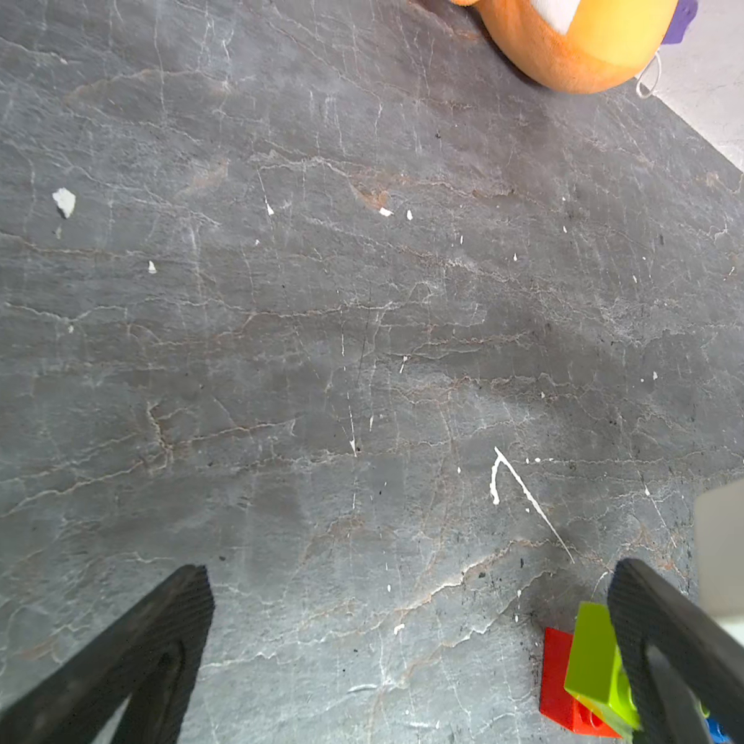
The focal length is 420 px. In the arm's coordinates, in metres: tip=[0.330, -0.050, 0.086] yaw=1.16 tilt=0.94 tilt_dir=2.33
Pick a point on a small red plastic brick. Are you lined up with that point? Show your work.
Small red plastic brick: at (562, 708)
Going straight down, the gripper lands at: (317, 567)
Gap right in the image: about 0.109 m
Gap up in the image: about -0.055 m
Image right, in the arm's axes = (cos(yaw), sin(yaw)) = (cos(1.16), sin(1.16)) = (0.399, 0.917)
Image up, in the arm's axes = (-sin(yaw), cos(yaw)) = (-0.917, 0.399)
Move = gap right * image right + gap up * image up = 0.109 * (0.399, 0.917) + (-0.055) * (-0.917, 0.399) = (0.094, 0.078) m
New position = tip + move = (0.330, -0.050) + (0.094, 0.078) = (0.424, 0.028) m
Distance to move = sqrt(0.094^2 + 0.078^2) = 0.122 m
Lined up (within 0.02 m)? 0.122 >= 0.02, so no
